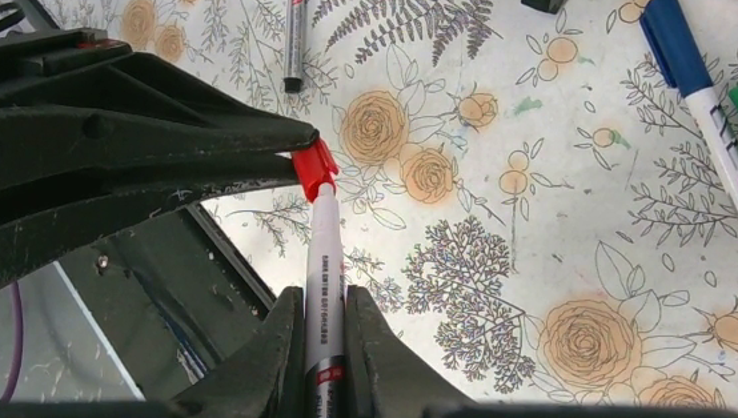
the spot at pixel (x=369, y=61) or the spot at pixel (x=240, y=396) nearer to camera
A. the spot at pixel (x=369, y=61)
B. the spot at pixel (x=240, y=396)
B. the spot at pixel (x=240, y=396)
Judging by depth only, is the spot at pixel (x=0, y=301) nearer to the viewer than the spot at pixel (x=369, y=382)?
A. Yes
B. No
B. No
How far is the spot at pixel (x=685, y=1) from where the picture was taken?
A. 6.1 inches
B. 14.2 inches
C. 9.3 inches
C. 9.3 inches
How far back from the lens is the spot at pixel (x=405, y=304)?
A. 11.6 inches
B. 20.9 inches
A. 11.6 inches
